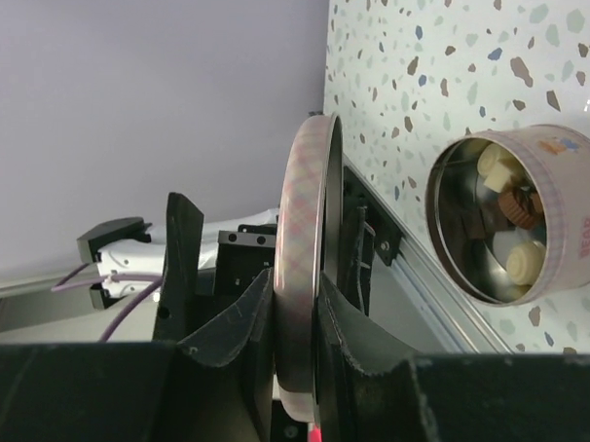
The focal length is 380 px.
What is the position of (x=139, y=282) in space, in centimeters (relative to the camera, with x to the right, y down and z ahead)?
(-18.2, 7.3, 44.8)

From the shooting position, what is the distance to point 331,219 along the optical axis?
20.1 centimetres

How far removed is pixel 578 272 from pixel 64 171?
31.49 inches

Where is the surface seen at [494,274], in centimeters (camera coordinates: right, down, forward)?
(18.5, 4.9, 35.1)

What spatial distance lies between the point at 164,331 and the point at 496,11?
359 millimetres

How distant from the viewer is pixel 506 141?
0.849 feet

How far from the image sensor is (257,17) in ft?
2.192

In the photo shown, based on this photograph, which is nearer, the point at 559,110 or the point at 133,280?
the point at 559,110

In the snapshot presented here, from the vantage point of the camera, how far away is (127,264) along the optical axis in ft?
1.464

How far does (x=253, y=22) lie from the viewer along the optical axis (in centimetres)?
67.3

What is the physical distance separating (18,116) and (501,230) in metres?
0.748

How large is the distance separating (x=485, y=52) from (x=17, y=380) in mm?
399

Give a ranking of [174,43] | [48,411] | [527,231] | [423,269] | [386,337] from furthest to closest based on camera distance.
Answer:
[174,43] → [423,269] → [527,231] → [386,337] → [48,411]

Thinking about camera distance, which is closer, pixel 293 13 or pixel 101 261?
pixel 101 261

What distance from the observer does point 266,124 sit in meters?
0.792

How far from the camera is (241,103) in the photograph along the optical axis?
0.752 m

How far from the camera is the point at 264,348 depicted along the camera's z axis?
77 mm

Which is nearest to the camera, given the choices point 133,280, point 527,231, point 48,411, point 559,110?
point 48,411

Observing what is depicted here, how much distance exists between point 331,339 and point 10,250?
0.933 m

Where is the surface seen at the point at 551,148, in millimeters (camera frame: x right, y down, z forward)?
(172, -49, 254)

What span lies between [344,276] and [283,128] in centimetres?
65.0

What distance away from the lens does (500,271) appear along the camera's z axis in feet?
1.154
